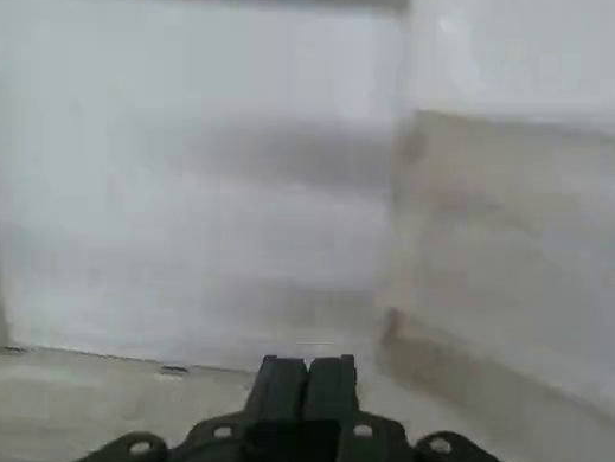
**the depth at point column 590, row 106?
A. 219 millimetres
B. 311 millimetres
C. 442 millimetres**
A.

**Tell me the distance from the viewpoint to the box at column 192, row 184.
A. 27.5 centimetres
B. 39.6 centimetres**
A.

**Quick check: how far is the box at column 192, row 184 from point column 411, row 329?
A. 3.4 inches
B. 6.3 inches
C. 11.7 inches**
B.

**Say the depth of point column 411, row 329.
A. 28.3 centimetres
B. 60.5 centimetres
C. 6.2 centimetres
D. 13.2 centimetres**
A.

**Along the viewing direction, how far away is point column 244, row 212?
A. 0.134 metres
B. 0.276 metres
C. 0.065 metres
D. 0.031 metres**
B.

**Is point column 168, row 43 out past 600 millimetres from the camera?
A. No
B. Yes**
A.

